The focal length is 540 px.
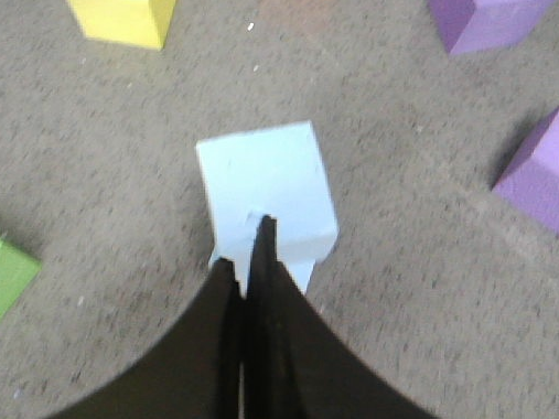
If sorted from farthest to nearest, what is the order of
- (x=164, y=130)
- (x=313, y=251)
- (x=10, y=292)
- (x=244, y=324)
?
1. (x=164, y=130)
2. (x=10, y=292)
3. (x=313, y=251)
4. (x=244, y=324)

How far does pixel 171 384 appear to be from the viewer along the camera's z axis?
7.3 cm

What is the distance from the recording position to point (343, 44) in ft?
1.408

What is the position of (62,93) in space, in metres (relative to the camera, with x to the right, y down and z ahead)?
(-0.166, -0.089, 0.404)

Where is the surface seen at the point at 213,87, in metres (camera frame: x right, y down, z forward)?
(-0.051, -0.094, 0.412)

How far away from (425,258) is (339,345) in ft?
0.994

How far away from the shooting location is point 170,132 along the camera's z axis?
1.305 feet

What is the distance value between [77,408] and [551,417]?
1.176ft

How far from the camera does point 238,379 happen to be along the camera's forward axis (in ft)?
0.351

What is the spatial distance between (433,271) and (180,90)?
0.744 ft

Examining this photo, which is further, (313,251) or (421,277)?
(421,277)

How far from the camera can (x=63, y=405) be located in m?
0.337

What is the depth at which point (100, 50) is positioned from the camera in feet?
1.369

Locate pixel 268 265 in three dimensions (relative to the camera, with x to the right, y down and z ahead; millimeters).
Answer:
(-2, 12, 114)

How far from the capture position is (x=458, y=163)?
0.400 meters

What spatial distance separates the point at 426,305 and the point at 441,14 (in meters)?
0.225

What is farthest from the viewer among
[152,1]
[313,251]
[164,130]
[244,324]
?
[164,130]

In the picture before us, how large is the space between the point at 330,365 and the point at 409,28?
0.405 metres

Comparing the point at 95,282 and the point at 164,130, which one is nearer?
the point at 95,282

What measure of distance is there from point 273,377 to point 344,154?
1.068ft

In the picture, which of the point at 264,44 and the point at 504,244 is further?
the point at 264,44

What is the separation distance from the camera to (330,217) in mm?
257

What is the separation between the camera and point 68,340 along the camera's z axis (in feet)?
1.143
